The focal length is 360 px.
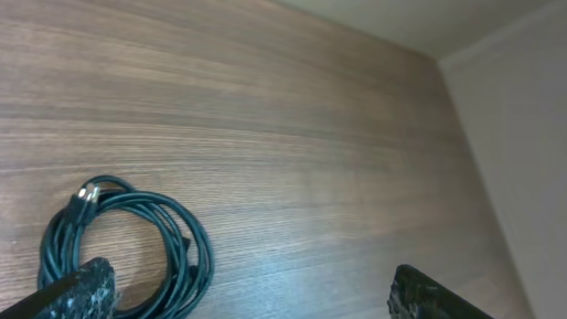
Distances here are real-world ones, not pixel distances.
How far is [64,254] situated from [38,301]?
0.748 feet

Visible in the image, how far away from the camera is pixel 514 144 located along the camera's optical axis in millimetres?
810

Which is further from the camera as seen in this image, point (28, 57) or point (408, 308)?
point (28, 57)

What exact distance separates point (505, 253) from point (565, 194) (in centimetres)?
16.5

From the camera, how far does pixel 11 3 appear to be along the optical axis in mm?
306

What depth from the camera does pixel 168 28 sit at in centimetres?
41.4

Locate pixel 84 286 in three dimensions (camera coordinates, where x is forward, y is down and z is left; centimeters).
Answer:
(7.6, 2.8, 4.4)

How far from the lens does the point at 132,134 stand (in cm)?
34.4

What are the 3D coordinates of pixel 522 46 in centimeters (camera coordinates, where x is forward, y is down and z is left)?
(80.2, -24.4, -51.5)

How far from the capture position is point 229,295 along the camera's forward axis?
35.6 centimetres

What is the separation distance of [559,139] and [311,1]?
1.892ft

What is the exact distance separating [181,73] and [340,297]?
0.332 m

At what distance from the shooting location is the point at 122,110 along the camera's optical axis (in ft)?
1.131

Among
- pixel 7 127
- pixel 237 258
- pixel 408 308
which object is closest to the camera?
pixel 408 308

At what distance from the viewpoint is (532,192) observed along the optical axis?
786mm

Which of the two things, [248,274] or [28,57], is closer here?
[28,57]

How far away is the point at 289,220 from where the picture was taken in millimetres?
438

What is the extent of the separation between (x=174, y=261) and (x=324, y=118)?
326 millimetres

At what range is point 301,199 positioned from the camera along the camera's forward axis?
464mm

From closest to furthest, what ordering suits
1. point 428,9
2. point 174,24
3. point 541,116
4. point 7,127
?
1. point 7,127
2. point 174,24
3. point 428,9
4. point 541,116

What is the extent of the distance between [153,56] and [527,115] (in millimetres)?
779

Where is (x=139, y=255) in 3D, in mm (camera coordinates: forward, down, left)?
(311, 86, 128)

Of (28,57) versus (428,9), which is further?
(428,9)
